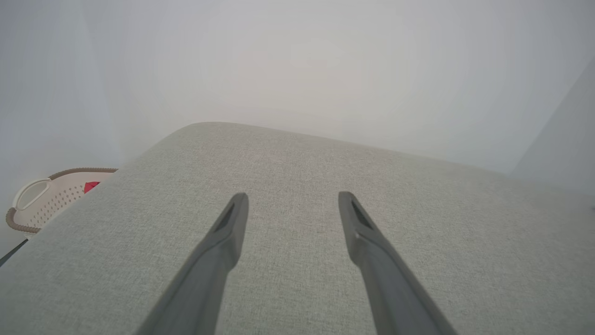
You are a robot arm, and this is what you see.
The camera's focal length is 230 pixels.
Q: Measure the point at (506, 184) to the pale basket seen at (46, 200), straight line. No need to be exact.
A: My estimate is 1.12 m.
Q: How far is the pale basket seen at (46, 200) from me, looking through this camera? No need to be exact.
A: 0.60 m.
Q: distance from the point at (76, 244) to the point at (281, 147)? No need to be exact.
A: I'd say 0.31 m.
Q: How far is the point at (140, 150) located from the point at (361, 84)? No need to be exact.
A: Close to 0.80 m.
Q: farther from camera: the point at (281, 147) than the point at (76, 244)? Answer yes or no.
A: yes
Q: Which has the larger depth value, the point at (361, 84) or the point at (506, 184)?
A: It's the point at (361, 84).
